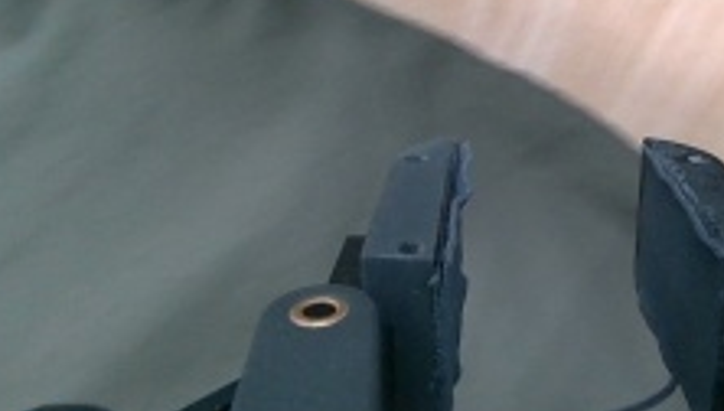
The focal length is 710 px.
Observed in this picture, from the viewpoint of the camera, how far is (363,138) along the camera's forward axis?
238mm

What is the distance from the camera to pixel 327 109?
9.63 inches

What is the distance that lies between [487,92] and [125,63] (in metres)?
0.12

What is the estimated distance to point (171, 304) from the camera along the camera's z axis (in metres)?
0.21

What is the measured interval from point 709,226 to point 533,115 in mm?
171

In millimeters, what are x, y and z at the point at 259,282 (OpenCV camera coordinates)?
(-28, 22, 214)

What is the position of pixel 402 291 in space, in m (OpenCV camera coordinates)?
(0.004, 0.009, 0.075)

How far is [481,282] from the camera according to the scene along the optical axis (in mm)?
212

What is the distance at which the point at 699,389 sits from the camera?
0.07 meters

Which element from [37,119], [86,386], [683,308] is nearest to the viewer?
[683,308]

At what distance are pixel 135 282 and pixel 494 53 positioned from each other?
0.14 m

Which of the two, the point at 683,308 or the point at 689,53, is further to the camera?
the point at 689,53

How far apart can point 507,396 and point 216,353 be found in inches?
3.14

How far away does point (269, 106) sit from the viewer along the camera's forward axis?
0.806 feet

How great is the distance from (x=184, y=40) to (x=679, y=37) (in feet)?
0.61

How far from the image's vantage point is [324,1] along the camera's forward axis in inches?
10.62

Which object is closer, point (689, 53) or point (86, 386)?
point (86, 386)

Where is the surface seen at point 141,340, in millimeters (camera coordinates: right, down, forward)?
(-58, 36, 206)

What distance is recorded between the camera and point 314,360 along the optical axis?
66 mm

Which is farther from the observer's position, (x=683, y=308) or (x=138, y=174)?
(x=138, y=174)

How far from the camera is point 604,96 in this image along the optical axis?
9.62 inches

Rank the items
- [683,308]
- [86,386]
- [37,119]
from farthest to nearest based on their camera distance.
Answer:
[37,119] → [86,386] → [683,308]

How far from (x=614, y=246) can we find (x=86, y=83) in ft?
0.59
